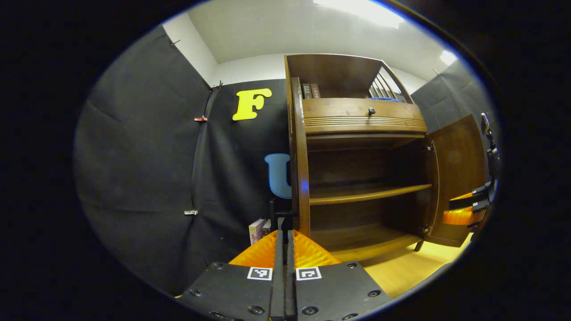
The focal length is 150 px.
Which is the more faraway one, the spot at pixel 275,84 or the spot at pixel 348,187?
spot at pixel 275,84

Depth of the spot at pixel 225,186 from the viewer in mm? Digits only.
874

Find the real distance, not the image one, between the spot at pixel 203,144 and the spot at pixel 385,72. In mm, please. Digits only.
2143

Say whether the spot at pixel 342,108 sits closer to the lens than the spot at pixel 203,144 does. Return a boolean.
true

